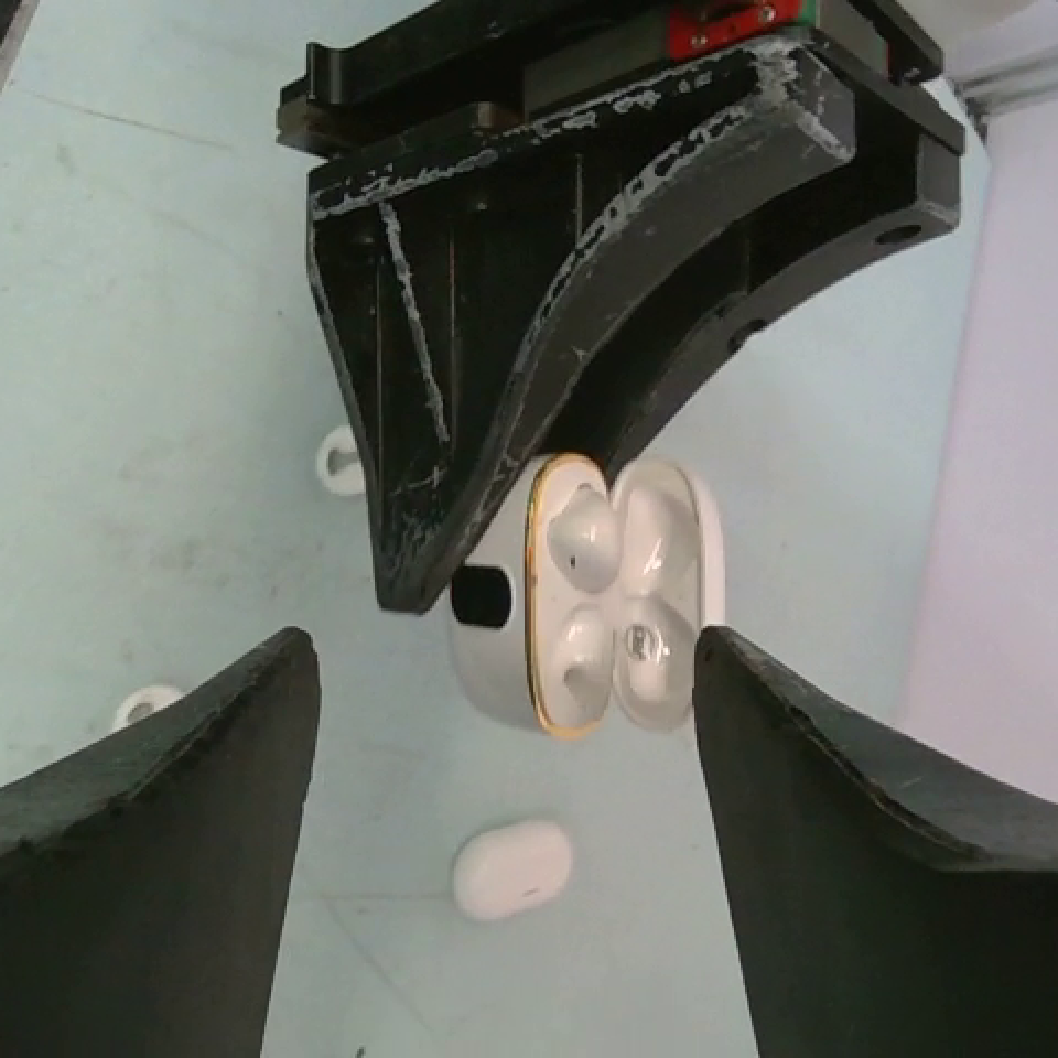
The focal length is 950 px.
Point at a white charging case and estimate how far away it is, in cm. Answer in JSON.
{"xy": [591, 574], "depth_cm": 17.5}
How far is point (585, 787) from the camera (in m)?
0.49
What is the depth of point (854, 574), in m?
0.69
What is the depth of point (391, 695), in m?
0.41
